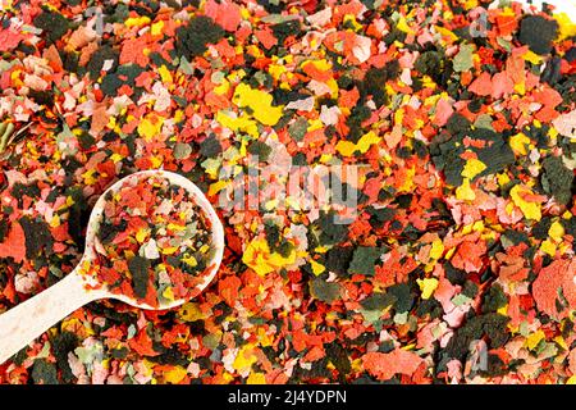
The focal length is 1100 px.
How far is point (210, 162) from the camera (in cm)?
22.9
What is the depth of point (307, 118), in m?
0.231
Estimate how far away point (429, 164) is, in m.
0.230
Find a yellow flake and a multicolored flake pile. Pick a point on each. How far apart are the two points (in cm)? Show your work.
Yellow flake: pixel (257, 104), depth ≈ 23.1 cm
Multicolored flake pile: pixel (152, 242), depth ≈ 22.3 cm
Offset in the image plane ≈ 3.6 cm
Depth offset = 23.1 - 22.3 = 0.8 cm
Total distance = sqrt(offset in the image plane^2 + depth offset^2) = sqrt(3.6^2 + 0.8^2) = 3.7 cm
